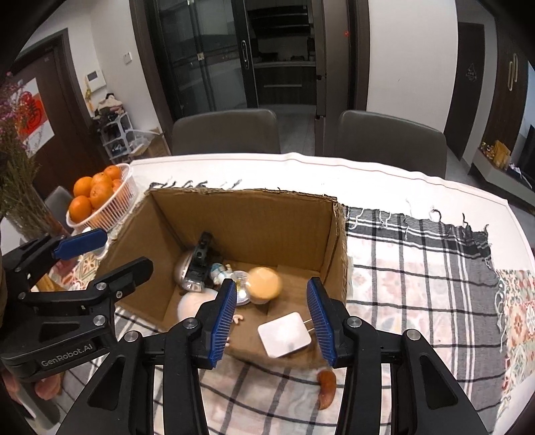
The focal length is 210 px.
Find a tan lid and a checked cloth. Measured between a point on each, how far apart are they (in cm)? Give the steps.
Tan lid: at (264, 283), depth ≈ 23.5 cm
Checked cloth: at (422, 275), depth ≈ 27.1 cm
Difference in the image plane ≈ 26.1 cm
Depth difference = 27.1 − 23.5 = 3.6 cm
Straight-line distance = √(difference in the image plane² + depth difference²) = √(26.1² + 3.6²) = 26.3 cm
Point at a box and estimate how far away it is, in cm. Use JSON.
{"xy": [292, 233], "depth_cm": 23.7}
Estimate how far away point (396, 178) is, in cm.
43.5
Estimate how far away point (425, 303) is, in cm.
24.0
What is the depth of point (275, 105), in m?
2.901
